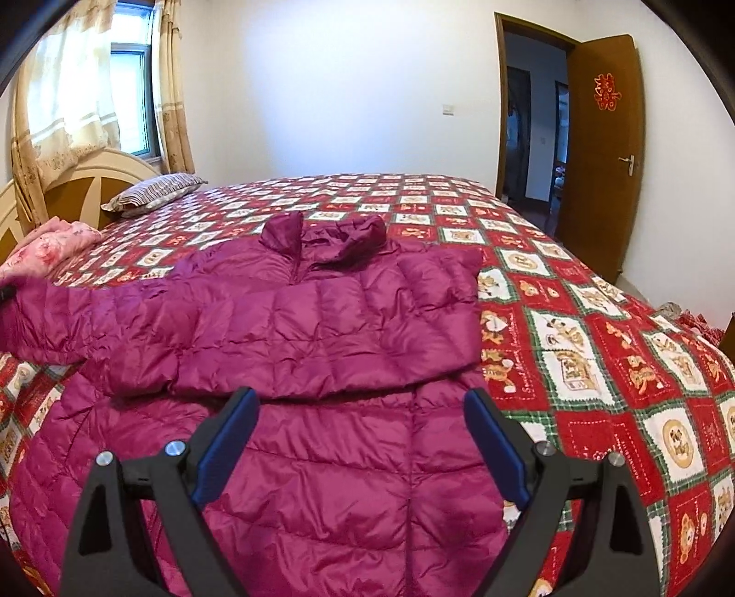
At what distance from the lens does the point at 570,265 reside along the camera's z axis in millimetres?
393

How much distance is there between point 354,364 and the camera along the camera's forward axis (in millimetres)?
192

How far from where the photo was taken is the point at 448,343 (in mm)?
195

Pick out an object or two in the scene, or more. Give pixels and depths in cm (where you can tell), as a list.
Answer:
- striped pillow [152,191]: 110.3 cm
- sleeve [55,317]
- open wooden door [602,152]
- magenta puffer jacket [322,322]: 23.6 cm

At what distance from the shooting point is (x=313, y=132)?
1866 millimetres

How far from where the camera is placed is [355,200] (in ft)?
2.48

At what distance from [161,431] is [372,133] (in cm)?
225.9

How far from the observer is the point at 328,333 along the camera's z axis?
0.22 metres

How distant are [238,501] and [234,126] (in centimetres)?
258.5

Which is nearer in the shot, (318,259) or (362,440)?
(362,440)

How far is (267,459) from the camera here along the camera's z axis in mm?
146

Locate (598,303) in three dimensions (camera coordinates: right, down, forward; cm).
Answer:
(33.6, -1.4, 28.9)

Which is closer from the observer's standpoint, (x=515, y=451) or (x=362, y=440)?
(x=515, y=451)

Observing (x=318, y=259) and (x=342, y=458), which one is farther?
(x=318, y=259)

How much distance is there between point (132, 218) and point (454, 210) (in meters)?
1.51

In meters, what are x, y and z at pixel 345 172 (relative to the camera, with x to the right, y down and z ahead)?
(-0.109, -1.117, 2.034)

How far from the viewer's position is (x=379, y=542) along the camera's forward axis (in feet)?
0.34

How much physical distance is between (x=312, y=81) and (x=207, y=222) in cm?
177.4
